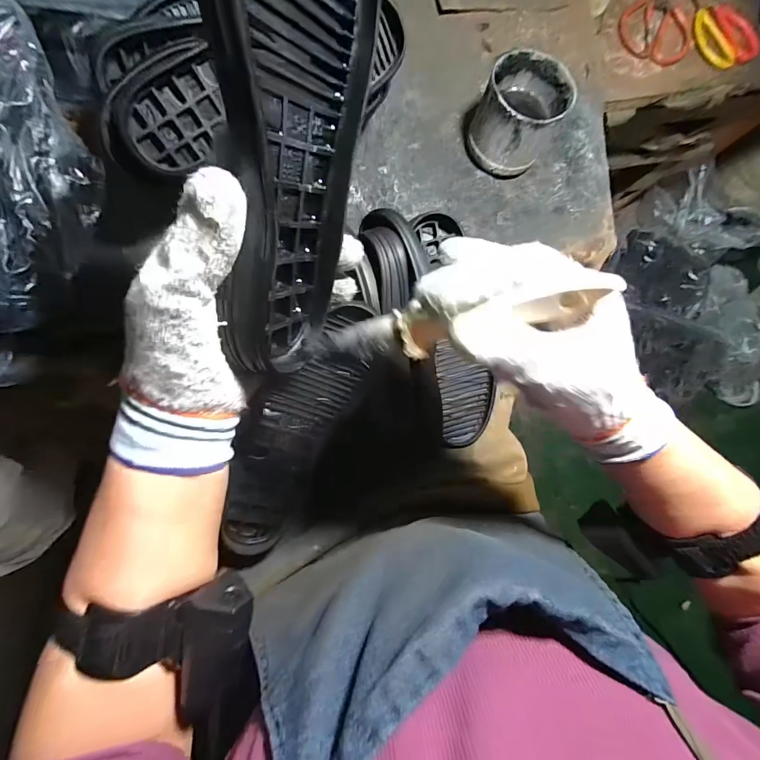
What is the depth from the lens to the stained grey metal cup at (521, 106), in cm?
44.5
